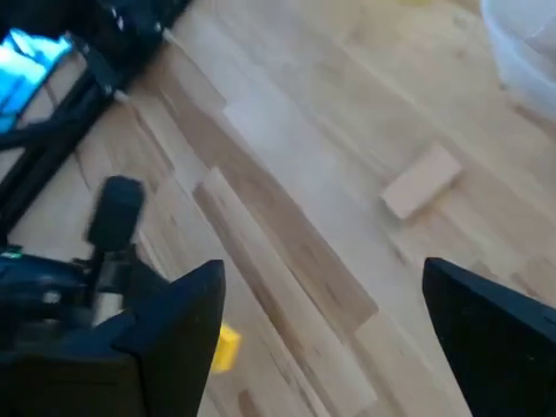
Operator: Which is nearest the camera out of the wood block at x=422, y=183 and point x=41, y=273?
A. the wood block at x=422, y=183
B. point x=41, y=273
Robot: B
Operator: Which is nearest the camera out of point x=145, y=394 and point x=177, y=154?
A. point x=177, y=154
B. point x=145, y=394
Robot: B
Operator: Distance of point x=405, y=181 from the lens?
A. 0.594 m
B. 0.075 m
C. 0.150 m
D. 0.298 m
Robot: D
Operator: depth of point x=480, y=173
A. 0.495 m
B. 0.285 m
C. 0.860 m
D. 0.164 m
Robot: B
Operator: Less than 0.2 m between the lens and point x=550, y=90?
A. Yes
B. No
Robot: B
